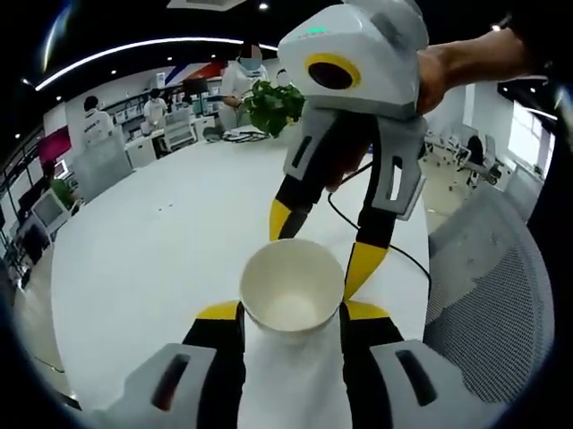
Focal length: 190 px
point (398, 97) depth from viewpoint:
7.1 centimeters
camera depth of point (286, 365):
16.5 centimeters
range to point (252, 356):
17.3 centimeters
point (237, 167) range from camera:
62.0 centimeters
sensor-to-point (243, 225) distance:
36.7 centimeters
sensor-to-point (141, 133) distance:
323.3 centimeters
